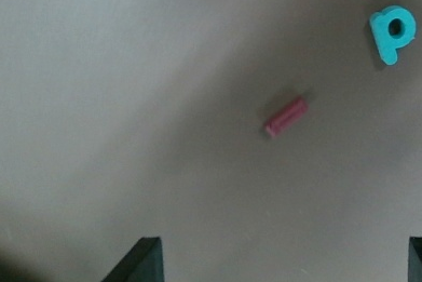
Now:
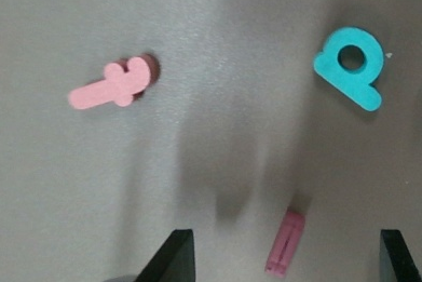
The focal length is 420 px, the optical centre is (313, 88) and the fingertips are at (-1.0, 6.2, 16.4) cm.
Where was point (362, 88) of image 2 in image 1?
[390, 48]
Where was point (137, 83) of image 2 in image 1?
out of view
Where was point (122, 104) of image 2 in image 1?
out of view
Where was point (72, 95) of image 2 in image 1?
out of view
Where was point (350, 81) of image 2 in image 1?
[387, 41]
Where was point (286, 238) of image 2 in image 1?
[292, 113]
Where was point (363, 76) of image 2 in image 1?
[396, 41]
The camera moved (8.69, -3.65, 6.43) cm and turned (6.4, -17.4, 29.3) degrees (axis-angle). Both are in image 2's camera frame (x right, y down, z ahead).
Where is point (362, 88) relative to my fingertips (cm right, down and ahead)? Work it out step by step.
Match in image 1: (390, 48)
Lens distortion: small
Corrected for the turn = (390, 48) rotated by (-6.4, 17.4, -29.3) degrees = (505, 22)
Shift in x = 505 - 362 = 143 px
Pixels from centre = 505 - 313 = 192 px
Depth = (focal length · move right - pixels from centre · move ahead) / shift = (420 · 8.69 - 192 · 6.43) / 143 = (3649.8 - 1234.56) / 143 = 2415.24 / 143 = 16.9 cm
Right of the camera = (x - centre x) · depth / focal length = (362 - 313) · 16.9 / 420 = 2.0 cm
Down from the camera = (y - centre y) · depth / focal length = (88 - 88) · 16.9 / 420 = 0.0 cm
From the fingertips = (right, down, depth) - fingertips = (2.0, 0.0, 16.9) - (-1.0, 6.2, 16.4) = (3.0, -6.2, 0.5) cm
Is that point where the fingertips would close? no
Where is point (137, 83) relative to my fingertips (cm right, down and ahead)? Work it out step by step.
Match in image 1: out of view, so can't triangulate
Depth ≈ 16.2 cm
Right of the camera = (x - centre x) · depth / focal length = (137 - 313) · 16.2 / 420 = -6.8 cm
Down from the camera = (y - centre y) · depth / focal length = (83 - 88) · 16.2 / 420 = -0.2 cm
From the fingertips = (right, down, depth) - fingertips = (-6.8, -0.2, 16.2) - (-1.0, 6.2, 16.4) = (-5.8, -6.4, -0.2) cm
Is that point where the fingertips would close? no
